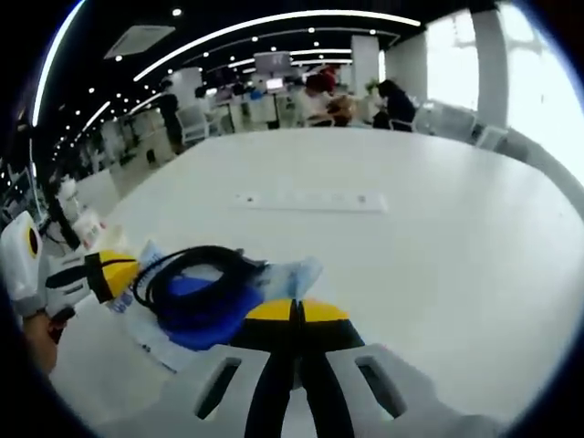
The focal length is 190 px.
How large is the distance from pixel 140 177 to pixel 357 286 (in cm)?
439.4

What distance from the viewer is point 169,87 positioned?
84.31 inches

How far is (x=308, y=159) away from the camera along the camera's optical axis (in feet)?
1.561

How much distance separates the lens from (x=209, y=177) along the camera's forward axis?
0.457 m

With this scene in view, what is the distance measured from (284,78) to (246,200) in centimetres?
299.0

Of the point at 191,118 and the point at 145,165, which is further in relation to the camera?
the point at 145,165

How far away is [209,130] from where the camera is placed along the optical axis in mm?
2329

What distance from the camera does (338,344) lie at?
2.55 inches

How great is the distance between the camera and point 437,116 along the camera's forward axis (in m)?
1.516

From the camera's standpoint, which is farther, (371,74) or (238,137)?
(371,74)

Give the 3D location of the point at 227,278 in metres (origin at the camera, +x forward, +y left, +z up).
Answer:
(0.146, 0.056, -0.052)

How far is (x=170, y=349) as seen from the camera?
126 mm

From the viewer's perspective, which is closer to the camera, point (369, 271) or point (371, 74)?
point (369, 271)

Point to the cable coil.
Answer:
(195, 278)

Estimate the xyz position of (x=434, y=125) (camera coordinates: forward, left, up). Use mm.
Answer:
(1565, -1535, 995)

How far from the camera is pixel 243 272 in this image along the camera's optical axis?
149 mm

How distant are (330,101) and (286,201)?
2031 mm

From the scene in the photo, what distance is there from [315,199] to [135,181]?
4.219m
